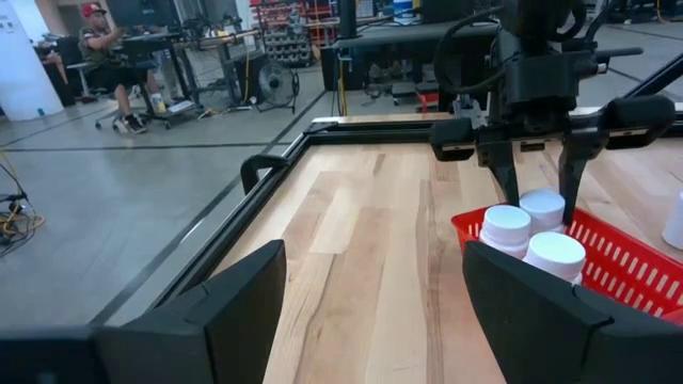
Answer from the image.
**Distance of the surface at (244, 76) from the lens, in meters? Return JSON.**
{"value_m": 3.974}

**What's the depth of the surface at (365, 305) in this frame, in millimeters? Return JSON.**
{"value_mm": 314}

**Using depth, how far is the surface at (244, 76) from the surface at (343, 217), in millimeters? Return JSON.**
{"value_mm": 3965}

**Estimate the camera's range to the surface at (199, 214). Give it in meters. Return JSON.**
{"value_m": 2.202}

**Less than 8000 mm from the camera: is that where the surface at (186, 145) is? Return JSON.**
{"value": true}

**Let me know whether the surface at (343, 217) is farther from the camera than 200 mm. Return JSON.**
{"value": true}

